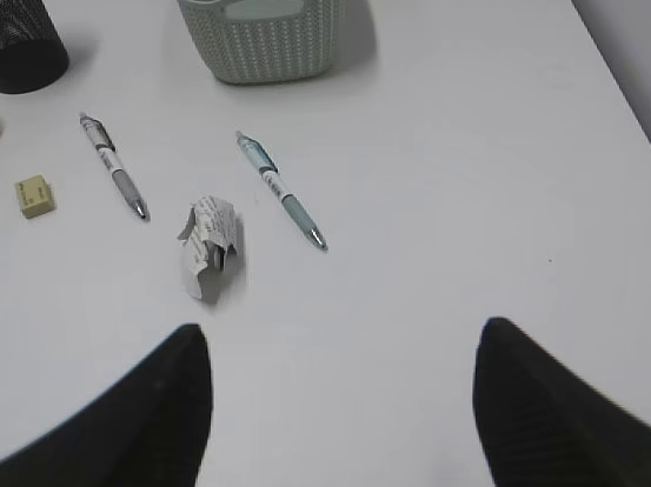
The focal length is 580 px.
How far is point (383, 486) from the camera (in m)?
0.319
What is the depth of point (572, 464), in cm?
7.6
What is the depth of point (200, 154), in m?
0.484
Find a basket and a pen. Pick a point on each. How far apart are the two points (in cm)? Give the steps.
Basket: pixel (256, 33), depth ≈ 48.7 cm
Pen: pixel (252, 148), depth ≈ 48.0 cm
Difference across the image ≈ 9.8 cm
Depth difference = 48.7 - 48.0 = 0.7 cm
Straight-line distance = √(difference across the image² + depth difference²) = √(9.8² + 0.7²) = 9.8 cm
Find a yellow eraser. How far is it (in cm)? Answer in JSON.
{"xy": [33, 192], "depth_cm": 45.0}
